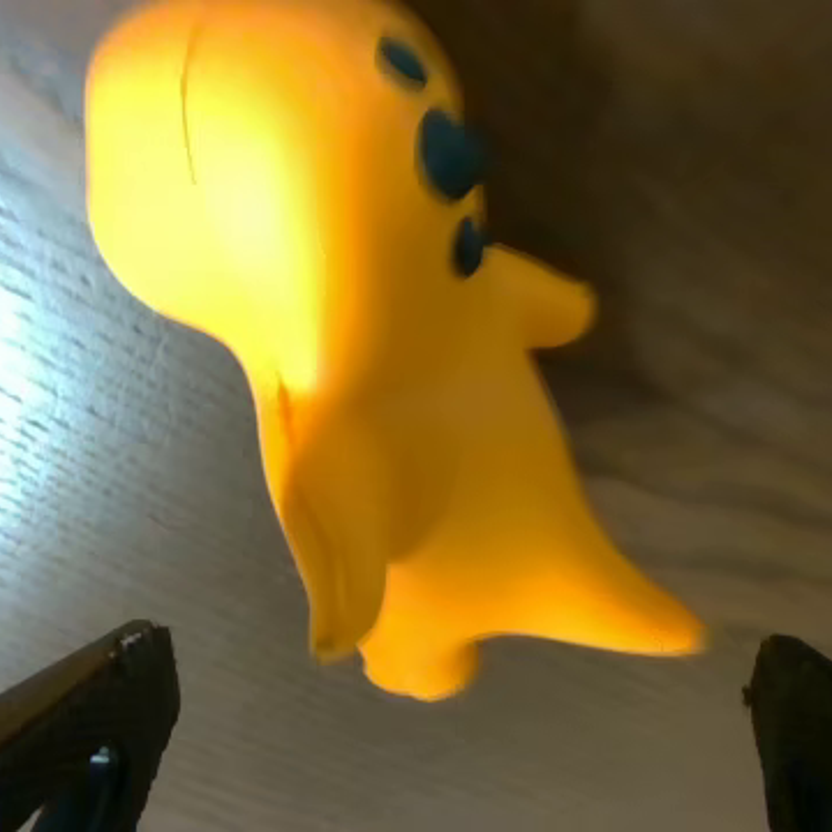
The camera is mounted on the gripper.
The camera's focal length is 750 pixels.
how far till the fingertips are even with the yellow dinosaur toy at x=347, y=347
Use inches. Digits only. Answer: 1.7
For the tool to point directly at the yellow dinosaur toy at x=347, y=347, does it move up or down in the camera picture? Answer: up
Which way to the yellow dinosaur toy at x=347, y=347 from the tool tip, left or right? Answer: left
